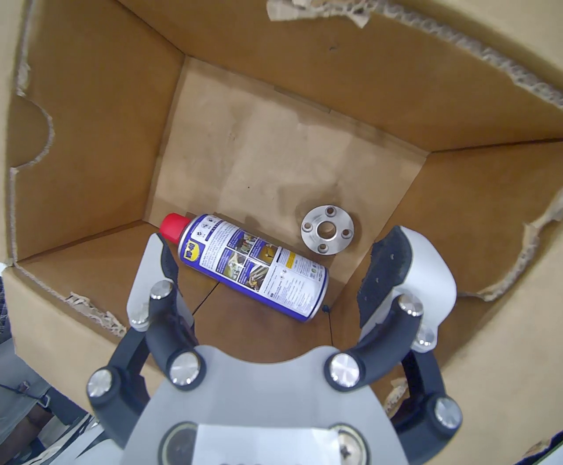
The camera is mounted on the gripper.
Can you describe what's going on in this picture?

A two-fingered gripper is pointed down into an open brown cardboard box with worn, torn edges. Inside the box are a blue and white spray can with a red cap and a round silver metal piece with holes in it. Some cluttered background is visible outside the box at the lower left.

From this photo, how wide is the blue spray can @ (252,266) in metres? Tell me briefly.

About 0.059 m.

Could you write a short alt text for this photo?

A robot gripper reaches into a cardboard box holding a spray can and a round metal part.

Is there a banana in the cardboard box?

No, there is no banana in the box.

